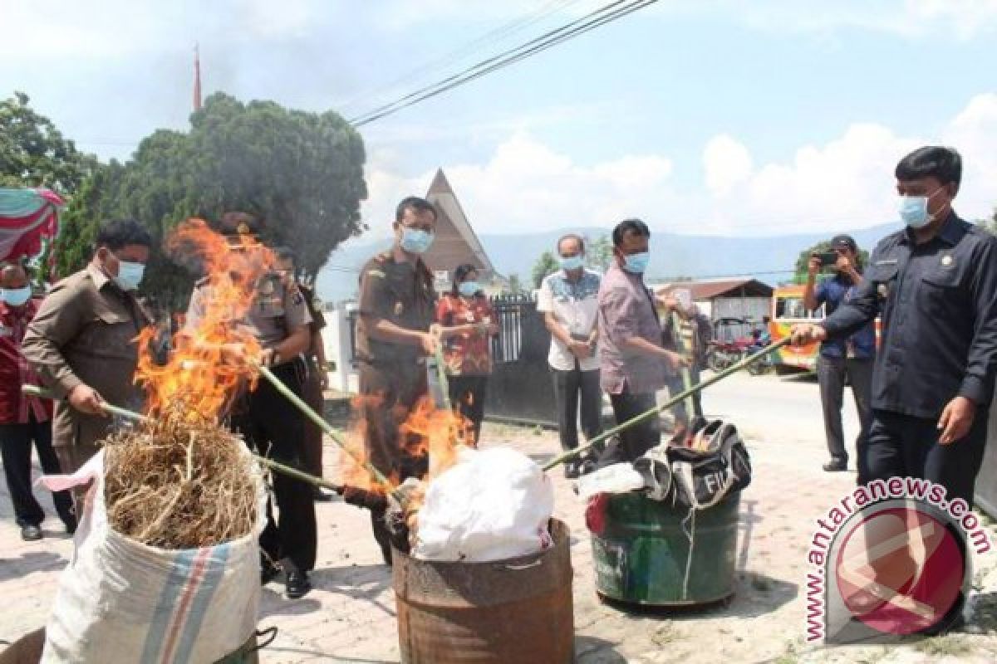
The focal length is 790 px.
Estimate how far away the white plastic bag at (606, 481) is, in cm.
396.3
